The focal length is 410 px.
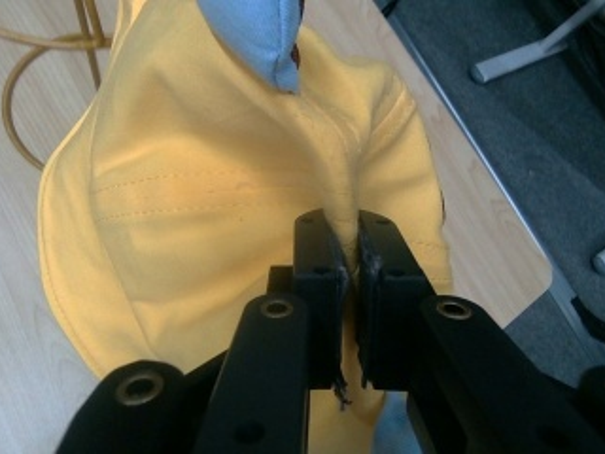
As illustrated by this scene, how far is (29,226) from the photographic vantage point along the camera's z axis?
33.3 cm

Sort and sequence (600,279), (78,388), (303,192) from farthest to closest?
1. (600,279)
2. (78,388)
3. (303,192)

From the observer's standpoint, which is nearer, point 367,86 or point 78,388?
point 367,86

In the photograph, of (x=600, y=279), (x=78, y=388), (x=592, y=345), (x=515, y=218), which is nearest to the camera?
(x=78, y=388)

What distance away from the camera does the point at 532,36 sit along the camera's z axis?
1600 mm

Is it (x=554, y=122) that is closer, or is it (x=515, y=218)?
(x=515, y=218)

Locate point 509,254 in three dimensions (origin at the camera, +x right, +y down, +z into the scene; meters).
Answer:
(0.240, 0.032, 0.476)

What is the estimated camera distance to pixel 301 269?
0.081 meters

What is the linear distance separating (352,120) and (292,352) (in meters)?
0.086

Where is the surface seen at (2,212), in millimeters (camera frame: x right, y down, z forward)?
(-243, -12, 330)

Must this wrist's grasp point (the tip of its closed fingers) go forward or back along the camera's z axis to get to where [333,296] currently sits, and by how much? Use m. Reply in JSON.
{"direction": "back", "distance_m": 0.033}

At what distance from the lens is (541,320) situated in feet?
4.084

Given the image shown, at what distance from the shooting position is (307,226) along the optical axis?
0.340 ft

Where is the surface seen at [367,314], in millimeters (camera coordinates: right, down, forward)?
(13, 18, 83)

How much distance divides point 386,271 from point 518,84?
170.9cm

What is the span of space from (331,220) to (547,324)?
54.67 inches

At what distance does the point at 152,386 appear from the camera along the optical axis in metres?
0.059

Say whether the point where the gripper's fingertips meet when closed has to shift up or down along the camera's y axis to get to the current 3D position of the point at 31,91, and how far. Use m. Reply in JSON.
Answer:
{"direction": "up", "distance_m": 0.127}

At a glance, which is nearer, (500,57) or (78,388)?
(78,388)

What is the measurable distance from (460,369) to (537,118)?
170.1cm

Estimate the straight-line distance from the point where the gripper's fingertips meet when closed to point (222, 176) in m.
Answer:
0.053

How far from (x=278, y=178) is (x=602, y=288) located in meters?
1.591

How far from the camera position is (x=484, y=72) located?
141.4 cm

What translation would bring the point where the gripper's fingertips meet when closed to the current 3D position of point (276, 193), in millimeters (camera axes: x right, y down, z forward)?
(-17, -18, 27)

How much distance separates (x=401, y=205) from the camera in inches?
6.33

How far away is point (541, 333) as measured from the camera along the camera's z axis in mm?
1230

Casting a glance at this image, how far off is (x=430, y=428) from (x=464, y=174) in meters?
0.461
